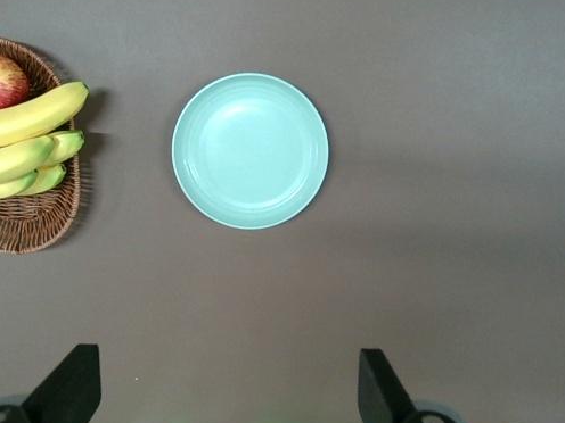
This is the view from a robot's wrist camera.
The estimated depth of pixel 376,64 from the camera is 557 mm.
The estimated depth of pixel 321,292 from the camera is 637 mm.
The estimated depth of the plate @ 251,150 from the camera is 577 mm.
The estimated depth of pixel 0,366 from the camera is 661 mm.
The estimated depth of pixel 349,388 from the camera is 681 mm.
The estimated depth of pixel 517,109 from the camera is 576 mm.
